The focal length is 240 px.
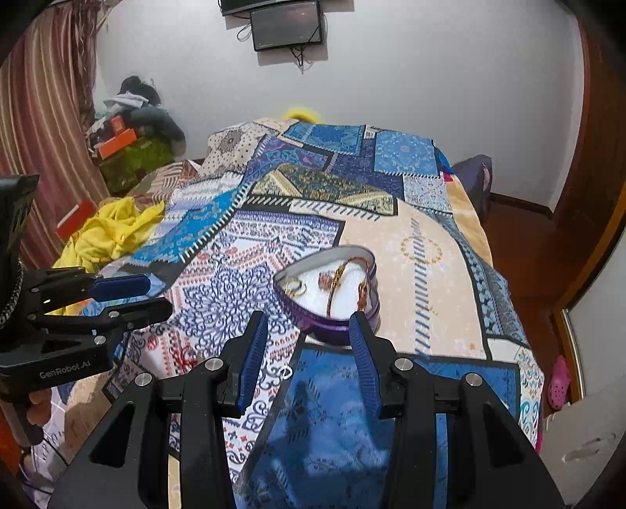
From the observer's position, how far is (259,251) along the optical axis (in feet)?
1.000

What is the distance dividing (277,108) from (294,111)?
107mm

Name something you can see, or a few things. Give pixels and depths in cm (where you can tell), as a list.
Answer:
- small silver ring (286,373)
- gold bracelet (354,274)
- purple heart-shaped tin (333,325): 17.8 cm
- patchwork bedspread (423,243): 27.5 cm

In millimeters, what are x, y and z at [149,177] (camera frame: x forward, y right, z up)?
(1040, -822, 431)

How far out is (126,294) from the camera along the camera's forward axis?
158mm

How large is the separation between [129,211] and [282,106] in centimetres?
111.0

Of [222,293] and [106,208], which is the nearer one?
[222,293]

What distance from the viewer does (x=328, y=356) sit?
185 mm

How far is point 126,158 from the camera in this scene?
1.153m

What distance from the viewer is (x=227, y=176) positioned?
562 millimetres

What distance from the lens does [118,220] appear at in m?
0.552

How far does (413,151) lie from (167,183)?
1021 mm

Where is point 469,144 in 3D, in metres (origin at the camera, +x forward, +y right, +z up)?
(1.148, 1.050, 0.730)

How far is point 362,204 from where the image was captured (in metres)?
0.351

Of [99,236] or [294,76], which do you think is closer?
[99,236]

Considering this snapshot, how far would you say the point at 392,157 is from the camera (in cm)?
63.6

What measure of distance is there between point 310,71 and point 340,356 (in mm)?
1461

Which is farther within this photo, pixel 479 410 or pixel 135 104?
pixel 135 104
